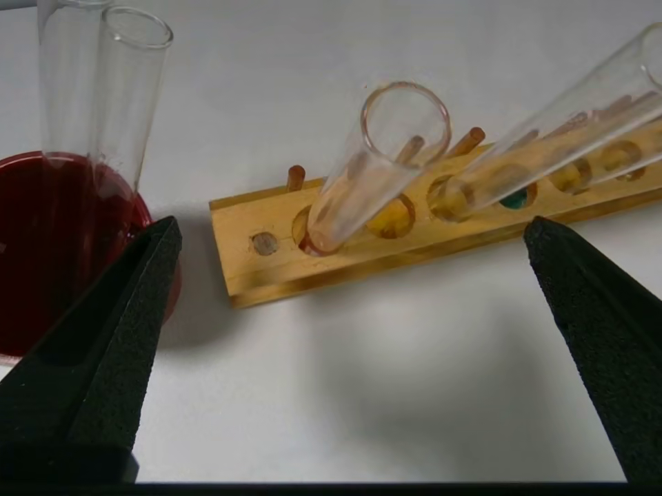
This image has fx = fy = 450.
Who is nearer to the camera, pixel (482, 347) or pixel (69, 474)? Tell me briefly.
Pixel (69, 474).

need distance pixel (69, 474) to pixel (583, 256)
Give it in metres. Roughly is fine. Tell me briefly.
Roughly 0.10 meters.

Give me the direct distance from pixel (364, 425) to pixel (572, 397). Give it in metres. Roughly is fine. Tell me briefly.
Estimated: 0.13 meters.

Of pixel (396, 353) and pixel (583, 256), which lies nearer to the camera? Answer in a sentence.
Pixel (583, 256) is nearer.

